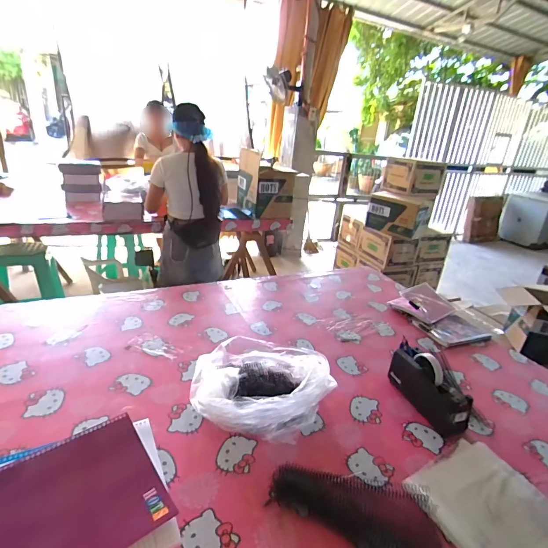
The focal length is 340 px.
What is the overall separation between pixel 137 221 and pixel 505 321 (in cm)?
231.9

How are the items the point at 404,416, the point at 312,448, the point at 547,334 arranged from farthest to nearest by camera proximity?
1. the point at 547,334
2. the point at 404,416
3. the point at 312,448

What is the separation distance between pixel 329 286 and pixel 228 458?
0.911 metres

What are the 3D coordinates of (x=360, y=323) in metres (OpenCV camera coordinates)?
(0.296, 0.171, 1.178)

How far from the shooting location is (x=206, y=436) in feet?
2.307

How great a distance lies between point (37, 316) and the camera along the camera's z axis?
3.371 feet

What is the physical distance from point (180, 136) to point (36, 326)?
1.136 metres

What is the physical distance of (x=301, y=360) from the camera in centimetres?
85.4

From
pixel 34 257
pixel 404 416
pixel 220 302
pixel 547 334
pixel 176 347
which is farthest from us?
pixel 34 257

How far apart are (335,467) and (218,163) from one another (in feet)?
5.043

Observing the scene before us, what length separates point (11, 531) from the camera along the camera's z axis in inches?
16.24

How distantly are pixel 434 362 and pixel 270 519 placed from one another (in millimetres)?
492

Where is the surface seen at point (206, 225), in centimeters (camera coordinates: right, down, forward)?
(-36.5, -26.2, 186.9)

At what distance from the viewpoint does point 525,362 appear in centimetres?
104.1

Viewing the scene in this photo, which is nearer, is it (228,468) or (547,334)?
(228,468)

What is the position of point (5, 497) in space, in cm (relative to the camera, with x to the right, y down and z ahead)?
(-34.4, 28.7, 44.1)

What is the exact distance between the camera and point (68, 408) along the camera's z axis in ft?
2.402

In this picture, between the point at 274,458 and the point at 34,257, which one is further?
the point at 34,257

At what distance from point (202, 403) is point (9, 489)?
1.070ft

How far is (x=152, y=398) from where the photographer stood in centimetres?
77.5

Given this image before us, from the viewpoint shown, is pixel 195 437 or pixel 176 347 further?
pixel 176 347

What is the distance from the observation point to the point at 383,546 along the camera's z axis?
1.781ft

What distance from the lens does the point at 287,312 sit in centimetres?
120.0
